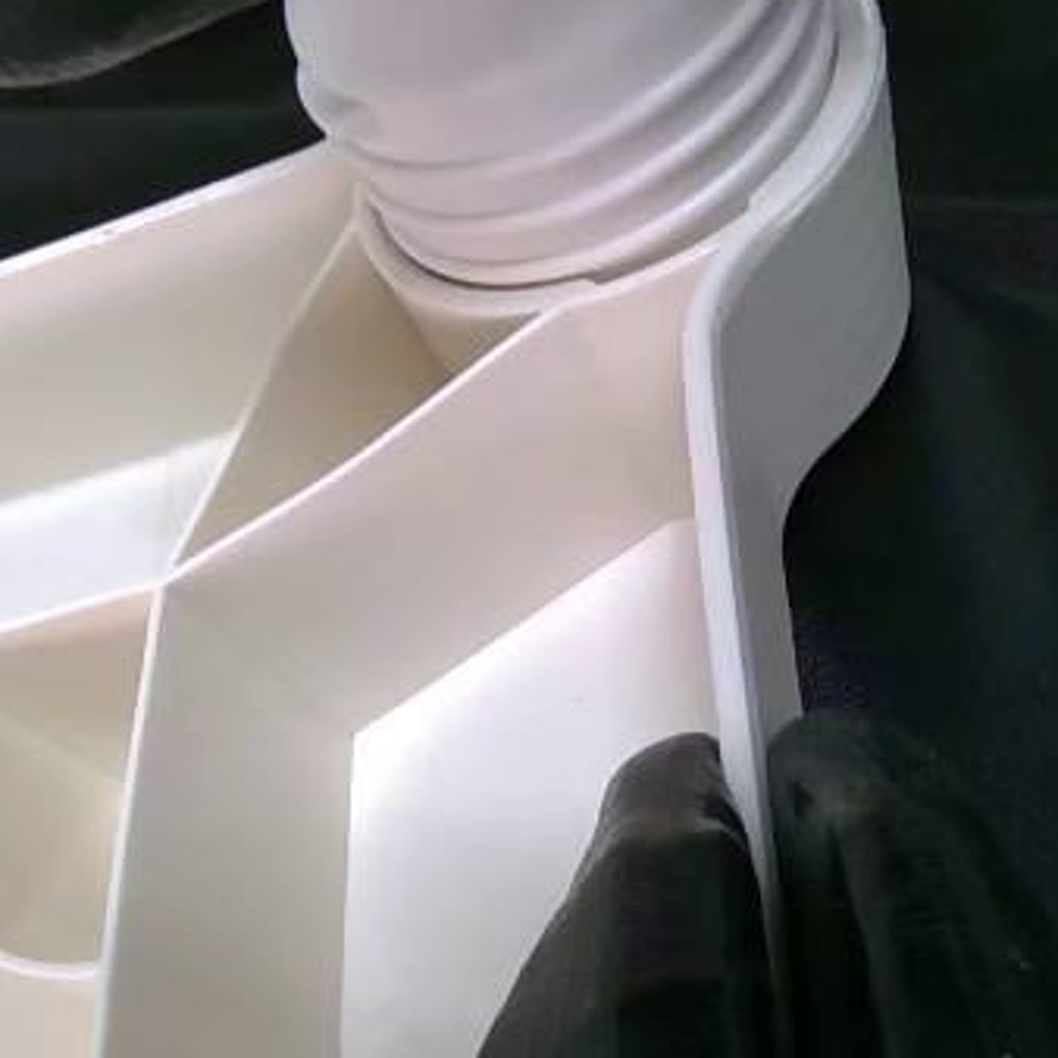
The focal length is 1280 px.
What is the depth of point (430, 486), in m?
0.139
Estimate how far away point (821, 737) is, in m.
0.085
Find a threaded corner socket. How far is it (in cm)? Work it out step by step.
Position in the image: (586, 142)
Opposite edges: (320, 126), (771, 126)
Span in pixels = 771 - 320 = 451 px
True span ~ 4.3 cm
Depth = focal length * true span / span in pixels = 1280 * 4.3 / 451 = 12.2 cm
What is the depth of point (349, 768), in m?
0.158
